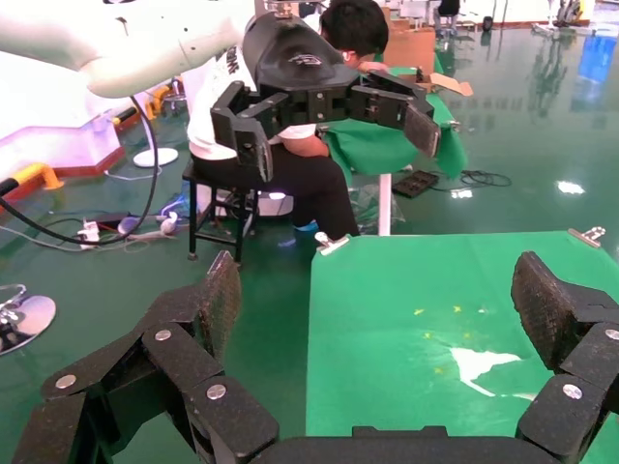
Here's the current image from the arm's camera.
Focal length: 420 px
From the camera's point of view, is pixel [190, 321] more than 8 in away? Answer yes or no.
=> no
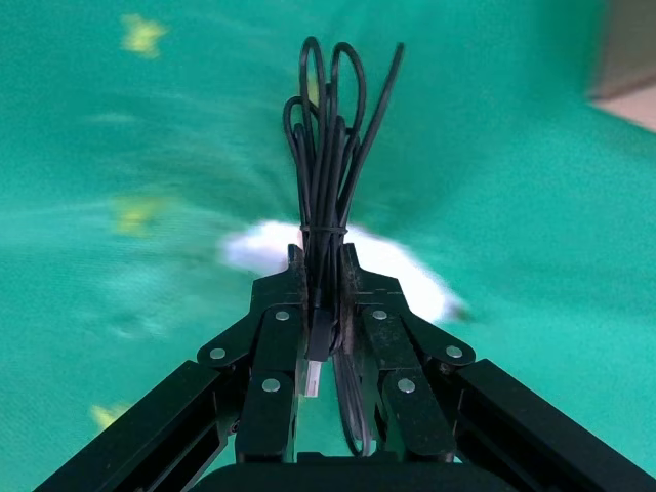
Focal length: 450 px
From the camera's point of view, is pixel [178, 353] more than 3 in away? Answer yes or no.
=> yes
